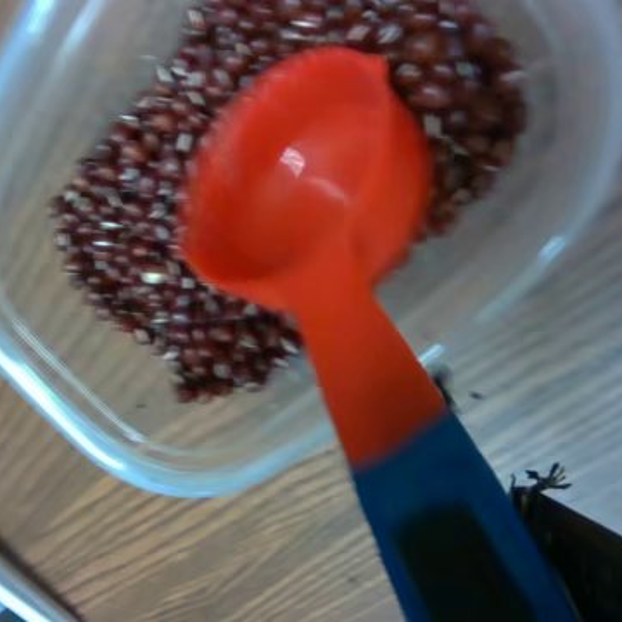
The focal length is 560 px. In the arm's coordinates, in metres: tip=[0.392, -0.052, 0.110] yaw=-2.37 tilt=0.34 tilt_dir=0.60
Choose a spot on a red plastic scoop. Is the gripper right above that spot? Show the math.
Red plastic scoop: at (308, 187)
Where the gripper would land: (338, 295)
Offset right in the picture ≈ -0.003 m
Offset up in the picture ≈ 0.045 m
Picture right, in the arm's axes = (cos(yaw), sin(yaw)) = (cos(-2.37), sin(-2.37)) = (-0.717, -0.697)
Picture up, in the arm's axes = (-sin(yaw), cos(yaw)) = (0.697, -0.717)
Move = offset right × picture right + offset up × picture up = -0.003 × (-0.717, -0.697) + 0.045 × (0.697, -0.717) = (0.034, -0.030) m
Target = tip + move = (0.392, -0.052) + (0.034, -0.030) = (0.426, -0.082) m
Distance to move = √(0.034² + (-0.030)²) = 0.045 m
Lined up (within 0.02 m)? 0.045 ≥ 0.02, so no
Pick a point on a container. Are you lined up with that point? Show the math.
Container: at (469, 266)
Where the gripper would land: (338, 295)
Offset right in the picture ≈ 0.036 m
Offset up in the picture ≈ 0.032 m
Picture right, in the arm's axes = (cos(yaw), sin(yaw)) = (cos(-2.37), sin(-2.37)) = (-0.717, -0.697)
Picture up, in the arm's axes = (-sin(yaw), cos(yaw)) = (0.697, -0.717)
Move = offset right × picture right + offset up × picture up = 0.036 × (-0.717, -0.697) + 0.032 × (0.697, -0.717) = (-0.004, -0.048) m
Target = tip + move = (0.392, -0.052) + (-0.004, -0.048) = (0.388, -0.100) m
Distance to move = √((-0.004)² + (-0.048)²) = 0.048 m
Lined up (within 0.02 m)? 0.048 ≥ 0.02, so no
